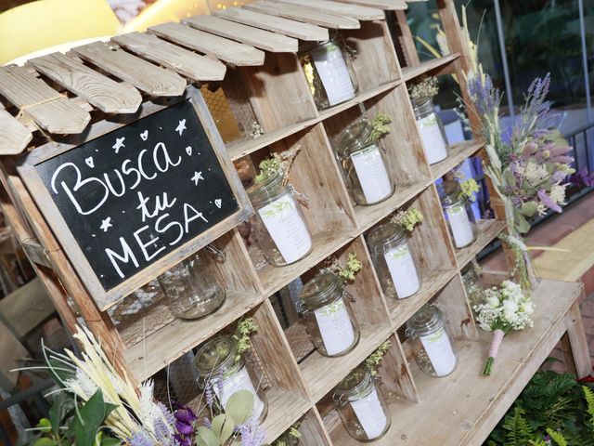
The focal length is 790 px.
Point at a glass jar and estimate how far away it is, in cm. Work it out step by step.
Position in the image: (278, 222)
Endpoints: (266, 179), (290, 262)
Span in pixels = √((290 − 266)² + (262 − 179)²) = 86 px
Real span ≈ 16.4 cm
Depth = focal length × real span ÷ span in pixels = 790 × 16.4 ÷ 86 = 150.7 cm
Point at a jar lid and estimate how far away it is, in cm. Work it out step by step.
Position in the image: (321, 290)
Endpoints: (302, 301), (340, 280)
Span in pixels = √((340 − 302)² + (301 − 280)²) = 43 px
Real span ≈ 8.7 cm
Depth = focal length × real span ÷ span in pixels = 790 × 8.7 ÷ 43 = 159.8 cm
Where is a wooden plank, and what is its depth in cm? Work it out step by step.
Position in the image: (275, 24)
Endpoints: (214, 11), (329, 36)
Span in pixels = √((329 − 214)² + (36 − 11)²) = 118 px
Real span ≈ 21.7 cm
Depth = focal length × real span ÷ span in pixels = 790 × 21.7 ÷ 118 = 145.3 cm
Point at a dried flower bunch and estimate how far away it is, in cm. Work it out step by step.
Position in the image: (277, 164)
Endpoints: (254, 180), (300, 148)
Span in pixels = √((300 − 254)² + (180 − 148)²) = 56 px
Real span ≈ 10.9 cm
Depth = focal length × real span ÷ span in pixels = 790 × 10.9 ÷ 56 = 153.8 cm
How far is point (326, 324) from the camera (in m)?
1.573
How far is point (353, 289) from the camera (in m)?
1.682
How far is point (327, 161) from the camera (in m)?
1.544
